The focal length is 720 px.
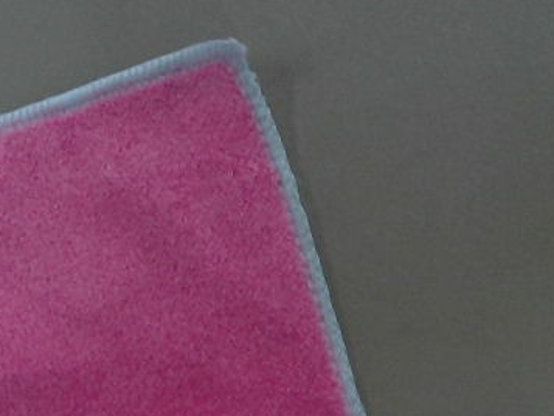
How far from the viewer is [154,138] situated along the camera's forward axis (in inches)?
8.85

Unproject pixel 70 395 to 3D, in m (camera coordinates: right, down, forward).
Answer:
(-0.069, 0.063, 0.237)

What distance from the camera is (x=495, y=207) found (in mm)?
214

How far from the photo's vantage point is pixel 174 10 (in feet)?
0.737

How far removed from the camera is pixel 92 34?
0.230 meters

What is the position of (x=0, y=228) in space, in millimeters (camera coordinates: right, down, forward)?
(-93, 7, 235)

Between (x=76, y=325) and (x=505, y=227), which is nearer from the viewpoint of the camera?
(x=505, y=227)

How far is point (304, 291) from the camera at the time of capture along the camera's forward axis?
0.220 m

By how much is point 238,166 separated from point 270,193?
13 millimetres

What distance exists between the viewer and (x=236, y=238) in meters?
0.222

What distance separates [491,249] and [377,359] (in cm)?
4.7

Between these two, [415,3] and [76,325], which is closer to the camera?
[415,3]

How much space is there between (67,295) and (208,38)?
97 millimetres

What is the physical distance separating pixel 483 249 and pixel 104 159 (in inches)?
4.69

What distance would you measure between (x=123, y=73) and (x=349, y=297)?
0.101 meters

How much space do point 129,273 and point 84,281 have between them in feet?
0.054

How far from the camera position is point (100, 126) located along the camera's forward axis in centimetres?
22.9

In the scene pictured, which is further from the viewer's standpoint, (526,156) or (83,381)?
(83,381)

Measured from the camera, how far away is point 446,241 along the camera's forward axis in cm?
21.7

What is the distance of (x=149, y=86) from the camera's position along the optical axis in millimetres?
226

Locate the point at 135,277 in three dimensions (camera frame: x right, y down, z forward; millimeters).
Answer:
(-46, 22, 230)
